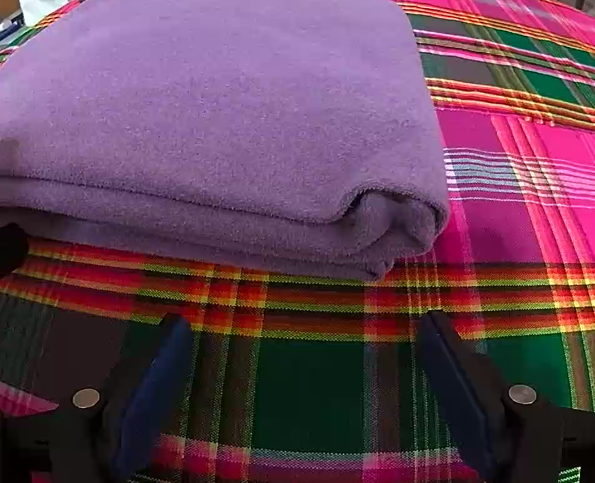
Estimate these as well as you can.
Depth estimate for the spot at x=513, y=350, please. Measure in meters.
0.115m.

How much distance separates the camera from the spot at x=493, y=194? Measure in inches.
It's about 6.1in away.

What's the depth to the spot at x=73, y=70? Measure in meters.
Its depth is about 0.139m.

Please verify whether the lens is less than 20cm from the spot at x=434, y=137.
yes

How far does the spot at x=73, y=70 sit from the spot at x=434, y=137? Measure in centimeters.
They're about 15.2cm apart.

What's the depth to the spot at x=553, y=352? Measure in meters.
Estimated at 0.113m.

